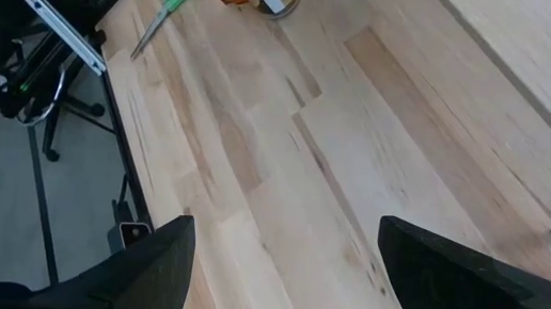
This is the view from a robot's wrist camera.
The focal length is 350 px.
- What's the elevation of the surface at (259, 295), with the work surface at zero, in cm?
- 0.0 cm
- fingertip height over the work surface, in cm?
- 22.7 cm
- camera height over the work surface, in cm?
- 32.8 cm
